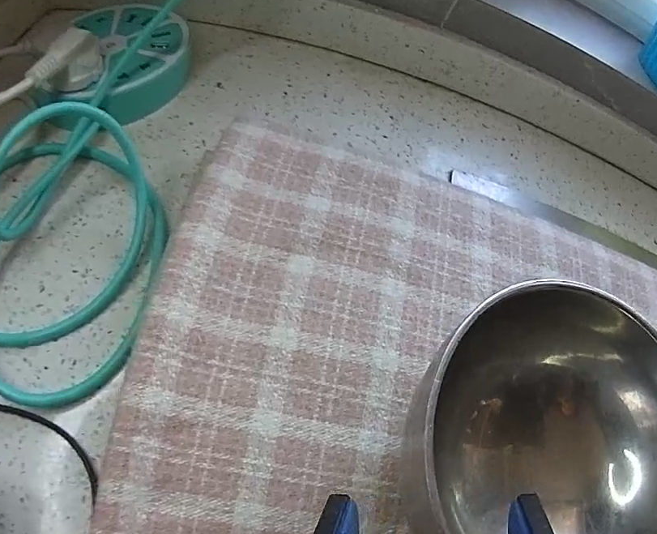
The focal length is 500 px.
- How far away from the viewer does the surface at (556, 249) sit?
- about 295 millimetres
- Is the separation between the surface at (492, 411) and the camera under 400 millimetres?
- yes
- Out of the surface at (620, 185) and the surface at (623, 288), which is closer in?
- the surface at (623, 288)
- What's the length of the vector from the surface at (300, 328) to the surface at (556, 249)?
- about 175 millimetres
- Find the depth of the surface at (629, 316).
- about 178 millimetres
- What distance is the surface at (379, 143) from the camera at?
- about 345 millimetres
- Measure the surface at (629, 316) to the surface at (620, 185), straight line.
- about 286 millimetres
